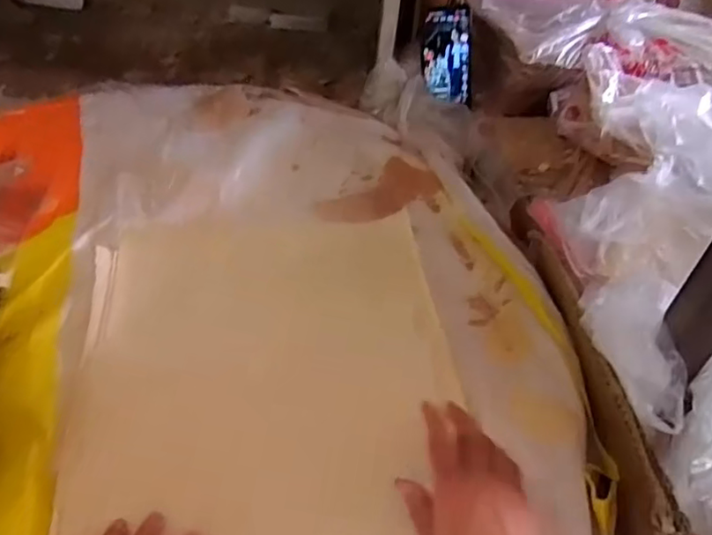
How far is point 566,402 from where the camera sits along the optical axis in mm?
543

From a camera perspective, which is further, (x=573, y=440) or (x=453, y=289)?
(x=453, y=289)

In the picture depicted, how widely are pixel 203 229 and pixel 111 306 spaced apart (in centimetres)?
14.2

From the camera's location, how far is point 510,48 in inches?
33.28

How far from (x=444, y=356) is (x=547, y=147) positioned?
38.4cm

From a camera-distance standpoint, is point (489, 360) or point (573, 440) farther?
point (489, 360)

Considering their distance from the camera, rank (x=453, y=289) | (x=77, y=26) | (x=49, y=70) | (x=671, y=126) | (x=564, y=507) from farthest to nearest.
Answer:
(x=77, y=26) > (x=49, y=70) > (x=453, y=289) > (x=671, y=126) > (x=564, y=507)

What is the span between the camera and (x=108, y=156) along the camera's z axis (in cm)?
73.5

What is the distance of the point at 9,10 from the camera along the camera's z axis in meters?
1.118

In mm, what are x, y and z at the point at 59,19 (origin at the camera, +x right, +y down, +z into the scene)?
(-576, -482, 1121)

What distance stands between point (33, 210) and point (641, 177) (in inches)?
26.85

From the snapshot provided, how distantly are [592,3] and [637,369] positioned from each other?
661mm

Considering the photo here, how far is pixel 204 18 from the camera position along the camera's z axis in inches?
46.84

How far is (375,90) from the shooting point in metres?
0.867

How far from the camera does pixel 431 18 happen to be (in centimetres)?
84.9

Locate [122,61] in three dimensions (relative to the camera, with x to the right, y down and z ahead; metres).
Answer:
(-0.420, -0.372, 1.038)

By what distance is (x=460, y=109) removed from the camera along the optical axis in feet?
2.866

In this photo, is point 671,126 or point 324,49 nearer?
point 671,126

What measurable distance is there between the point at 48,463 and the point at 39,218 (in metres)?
0.316

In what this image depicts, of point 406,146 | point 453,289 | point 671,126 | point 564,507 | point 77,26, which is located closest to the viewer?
point 564,507

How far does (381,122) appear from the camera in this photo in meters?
0.883

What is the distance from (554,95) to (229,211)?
1.624 feet

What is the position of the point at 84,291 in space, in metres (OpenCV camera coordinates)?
(-0.271, 0.024, 0.579)
